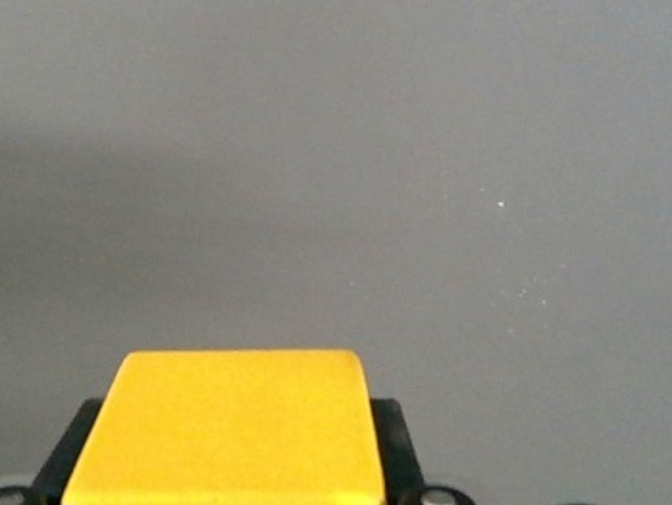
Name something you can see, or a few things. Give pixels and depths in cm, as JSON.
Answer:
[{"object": "smooth yellow block", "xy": [228, 486], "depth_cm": 11.6}]

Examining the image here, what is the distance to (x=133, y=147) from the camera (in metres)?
0.538

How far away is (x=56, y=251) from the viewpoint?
57.0cm

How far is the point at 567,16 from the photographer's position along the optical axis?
50.6 cm

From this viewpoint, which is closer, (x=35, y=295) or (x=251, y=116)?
(x=251, y=116)

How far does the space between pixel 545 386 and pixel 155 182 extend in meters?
0.343

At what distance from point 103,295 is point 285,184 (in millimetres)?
173

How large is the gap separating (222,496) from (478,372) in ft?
1.675

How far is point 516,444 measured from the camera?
629 millimetres

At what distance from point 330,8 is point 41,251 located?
290 mm

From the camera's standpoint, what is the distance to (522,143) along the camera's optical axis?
1.765 feet

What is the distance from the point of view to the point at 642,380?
60.8cm

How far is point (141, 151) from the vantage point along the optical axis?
1.771ft

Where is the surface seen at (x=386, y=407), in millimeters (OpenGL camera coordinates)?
(10, -31, -154)

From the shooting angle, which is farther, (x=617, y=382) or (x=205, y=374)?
(x=617, y=382)

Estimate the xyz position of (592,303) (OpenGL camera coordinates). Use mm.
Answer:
(192, -37, -584)

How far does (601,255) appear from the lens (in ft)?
1.868

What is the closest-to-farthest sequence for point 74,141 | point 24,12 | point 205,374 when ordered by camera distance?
1. point 205,374
2. point 24,12
3. point 74,141
